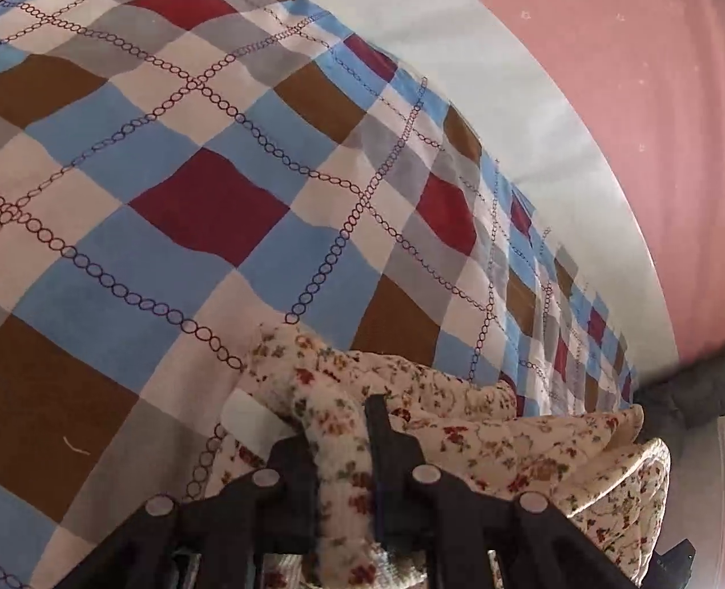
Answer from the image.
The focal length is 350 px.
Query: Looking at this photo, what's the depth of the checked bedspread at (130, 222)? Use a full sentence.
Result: The depth of the checked bedspread at (130, 222) is 14.6 centimeters.
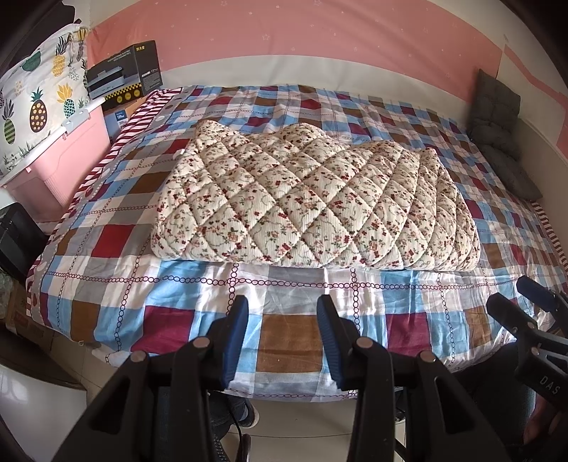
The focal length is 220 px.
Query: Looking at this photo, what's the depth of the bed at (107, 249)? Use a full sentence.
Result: The depth of the bed at (107, 249) is 27.6 centimeters.
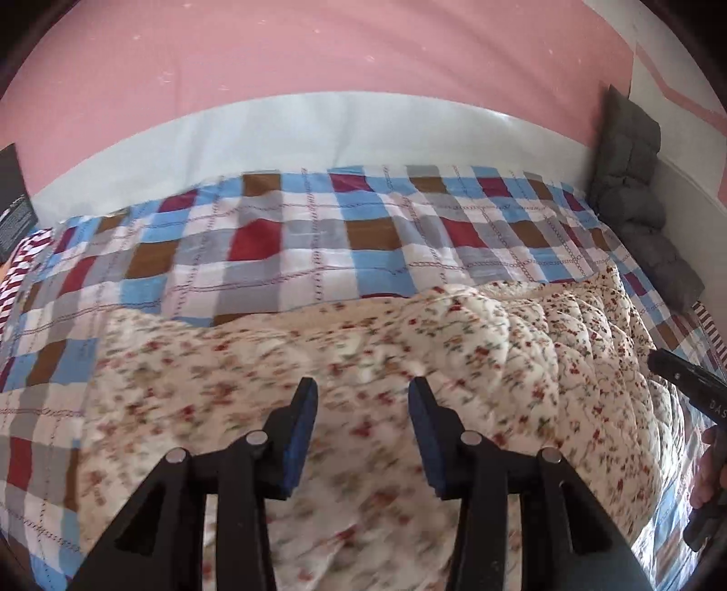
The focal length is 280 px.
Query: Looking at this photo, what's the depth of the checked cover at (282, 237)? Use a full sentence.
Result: The depth of the checked cover at (282, 237) is 33.6 centimeters.
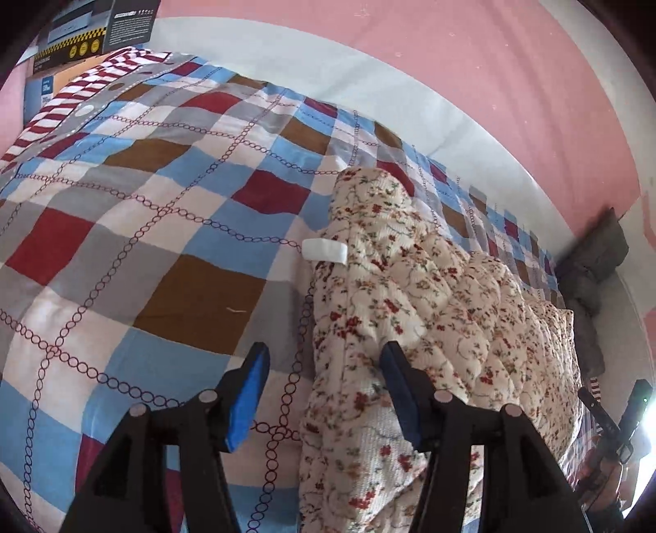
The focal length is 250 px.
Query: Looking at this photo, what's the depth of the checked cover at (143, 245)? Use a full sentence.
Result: The depth of the checked cover at (143, 245) is 15.7 centimeters.
